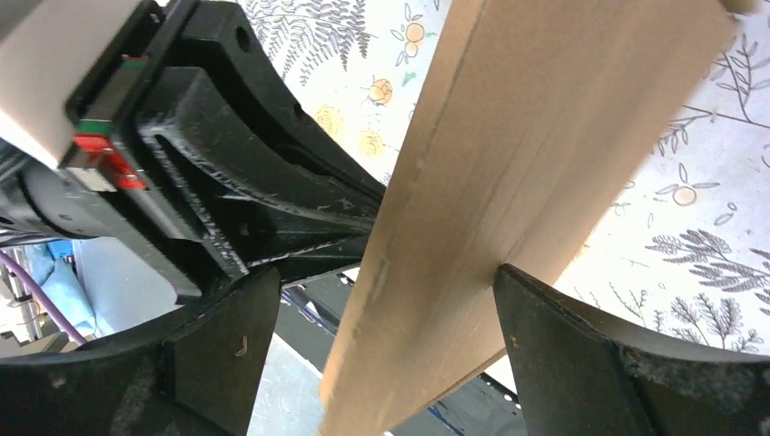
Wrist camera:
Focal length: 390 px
If the gripper were to line up with the plain brown cardboard paper box at [525, 186], would it shift left or right?
Right
